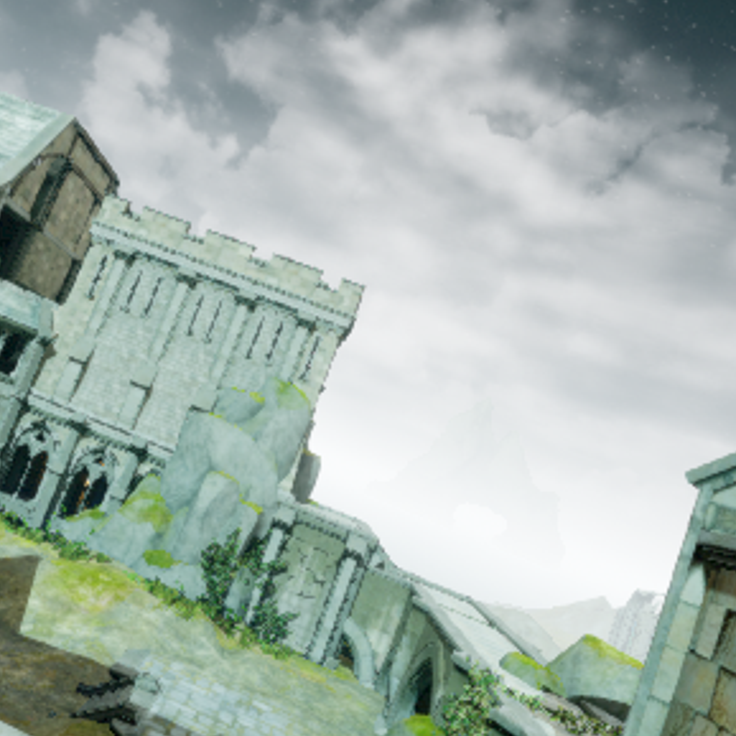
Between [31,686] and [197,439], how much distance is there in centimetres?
1469

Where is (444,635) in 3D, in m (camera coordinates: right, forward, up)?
(2.21, 28.55, -8.84)

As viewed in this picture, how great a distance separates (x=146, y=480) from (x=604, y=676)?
837 inches

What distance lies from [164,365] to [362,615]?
584 inches

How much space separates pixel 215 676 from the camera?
97.7ft

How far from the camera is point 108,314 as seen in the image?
38928 millimetres

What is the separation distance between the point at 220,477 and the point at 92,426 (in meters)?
7.33

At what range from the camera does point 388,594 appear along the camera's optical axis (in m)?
38.4

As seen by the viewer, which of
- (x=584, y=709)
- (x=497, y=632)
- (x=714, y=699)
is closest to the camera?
(x=714, y=699)

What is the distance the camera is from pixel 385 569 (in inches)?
1532

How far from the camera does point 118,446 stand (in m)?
38.0

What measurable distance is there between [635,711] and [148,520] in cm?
3052

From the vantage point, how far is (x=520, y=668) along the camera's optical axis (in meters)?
26.1

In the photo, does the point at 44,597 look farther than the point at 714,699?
Yes

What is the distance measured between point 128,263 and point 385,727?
23642 mm

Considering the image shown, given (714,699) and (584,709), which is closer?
(714,699)

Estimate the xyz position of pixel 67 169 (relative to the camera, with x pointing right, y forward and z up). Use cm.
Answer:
(-1711, 4315, 1121)

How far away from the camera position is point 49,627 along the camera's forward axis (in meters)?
27.9

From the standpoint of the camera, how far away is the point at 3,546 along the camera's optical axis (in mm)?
31903

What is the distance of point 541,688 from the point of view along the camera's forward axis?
2547 cm

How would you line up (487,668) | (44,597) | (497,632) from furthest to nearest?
(497,632) → (44,597) → (487,668)

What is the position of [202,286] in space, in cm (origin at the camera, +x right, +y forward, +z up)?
(-850, 3953, 410)

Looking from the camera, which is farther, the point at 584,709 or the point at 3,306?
the point at 3,306
